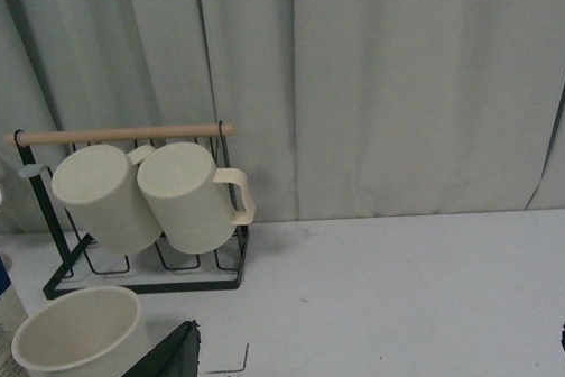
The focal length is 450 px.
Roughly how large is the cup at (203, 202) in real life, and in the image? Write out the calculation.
Real size ≈ 11.6 cm
Edges: (172, 144), (225, 242)
Size in pixels = √((225 - 172)² + (242 - 144)²) = 111 px
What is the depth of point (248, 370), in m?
0.42
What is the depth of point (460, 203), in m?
0.64
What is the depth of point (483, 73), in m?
0.52
